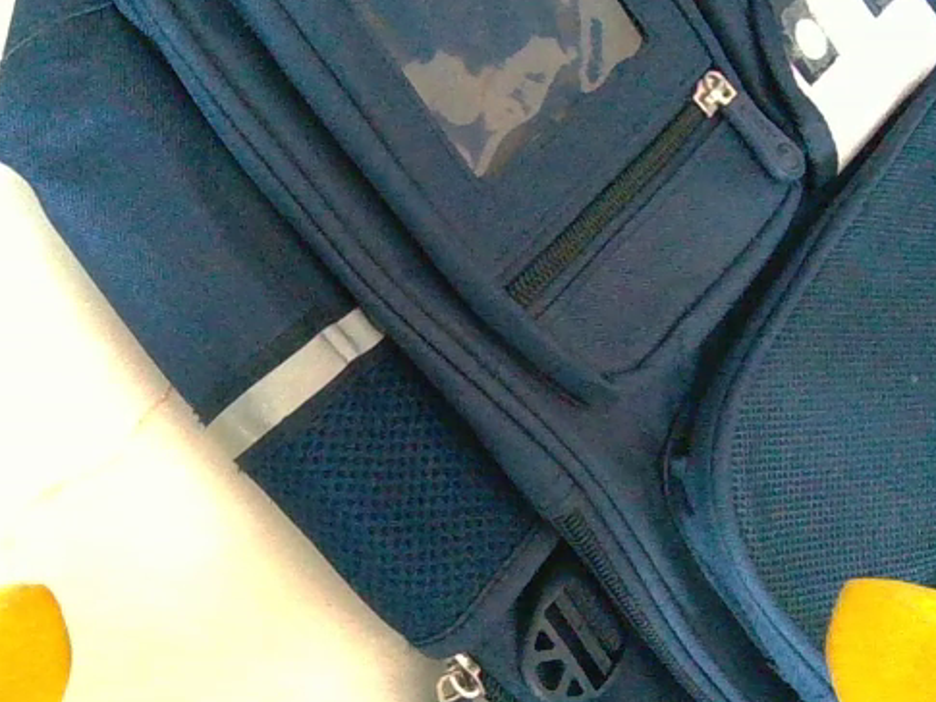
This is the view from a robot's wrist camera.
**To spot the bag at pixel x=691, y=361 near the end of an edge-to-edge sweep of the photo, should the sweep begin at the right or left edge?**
Left

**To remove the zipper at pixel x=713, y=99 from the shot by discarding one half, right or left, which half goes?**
Right

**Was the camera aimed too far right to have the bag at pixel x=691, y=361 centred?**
No

